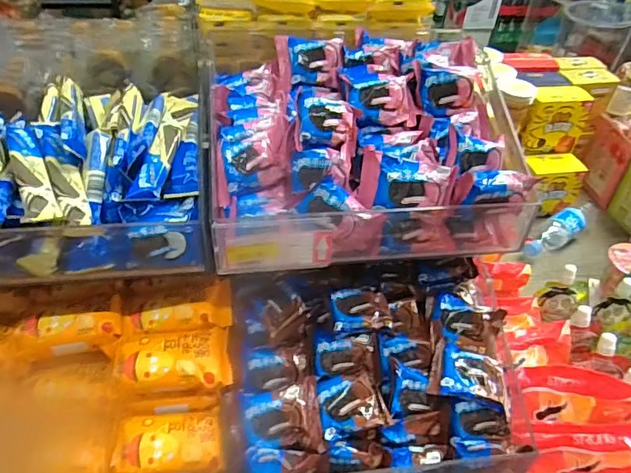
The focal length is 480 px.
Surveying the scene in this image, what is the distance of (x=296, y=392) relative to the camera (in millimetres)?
457

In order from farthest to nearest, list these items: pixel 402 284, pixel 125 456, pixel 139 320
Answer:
pixel 402 284 → pixel 139 320 → pixel 125 456

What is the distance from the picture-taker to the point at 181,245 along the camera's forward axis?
420 millimetres

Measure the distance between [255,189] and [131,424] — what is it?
240 millimetres

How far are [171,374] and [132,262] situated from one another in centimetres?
10.6

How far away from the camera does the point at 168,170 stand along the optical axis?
0.439 meters

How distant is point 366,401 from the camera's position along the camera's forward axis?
46.0 cm

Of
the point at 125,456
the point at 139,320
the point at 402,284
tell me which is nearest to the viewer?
the point at 125,456

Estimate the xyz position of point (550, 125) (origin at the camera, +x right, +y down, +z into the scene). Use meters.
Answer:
(0.496, -0.234, 1.021)

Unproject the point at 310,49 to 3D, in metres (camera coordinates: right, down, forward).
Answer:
(-0.005, -0.209, 0.540)

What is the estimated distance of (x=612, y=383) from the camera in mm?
563

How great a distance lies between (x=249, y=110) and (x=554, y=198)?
31.77 inches

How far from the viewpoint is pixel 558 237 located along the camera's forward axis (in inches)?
39.73

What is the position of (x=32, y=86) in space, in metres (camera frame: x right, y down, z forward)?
(-0.352, -0.186, 0.601)

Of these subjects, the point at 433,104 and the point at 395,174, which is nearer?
the point at 395,174

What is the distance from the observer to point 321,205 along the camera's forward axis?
16.84 inches

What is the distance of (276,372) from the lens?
0.474 meters

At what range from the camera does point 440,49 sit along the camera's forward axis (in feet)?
1.708

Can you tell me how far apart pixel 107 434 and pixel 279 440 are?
155 millimetres

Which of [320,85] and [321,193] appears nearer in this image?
[321,193]

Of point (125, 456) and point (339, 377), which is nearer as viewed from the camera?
point (125, 456)

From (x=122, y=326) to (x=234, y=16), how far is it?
1.267 feet

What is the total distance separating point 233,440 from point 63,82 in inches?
15.82
